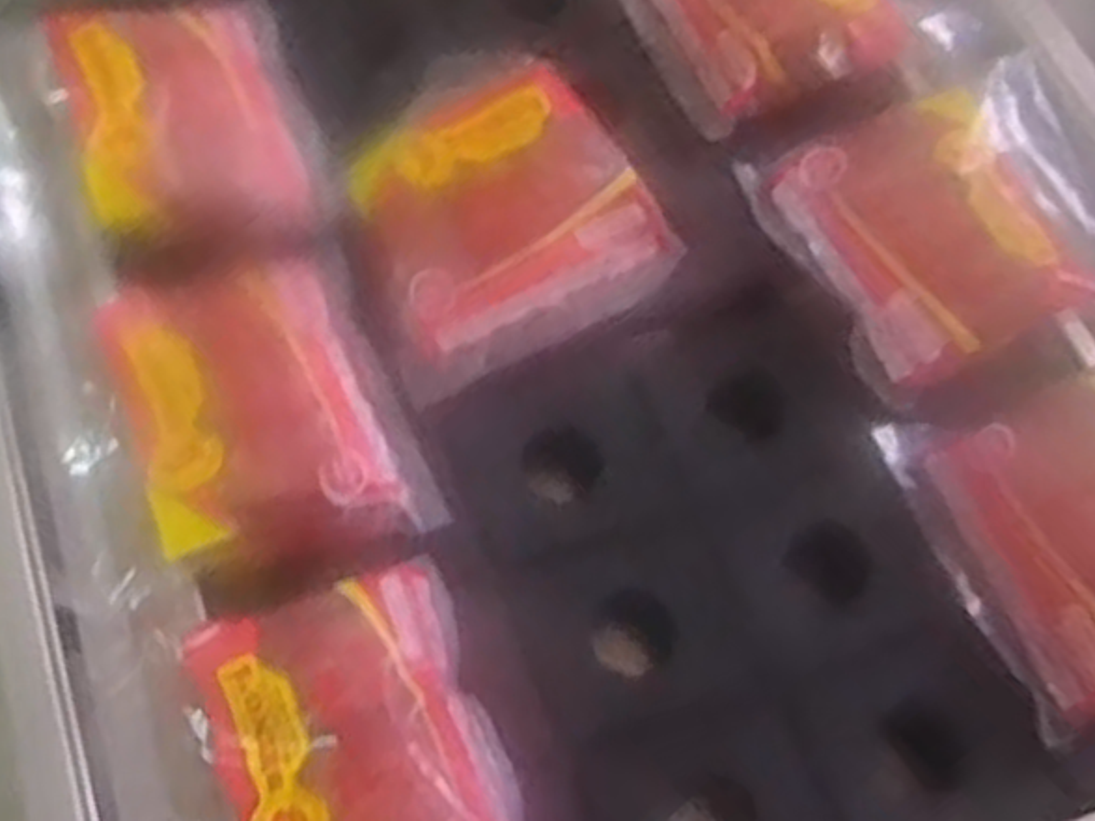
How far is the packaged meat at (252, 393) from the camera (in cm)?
57.0
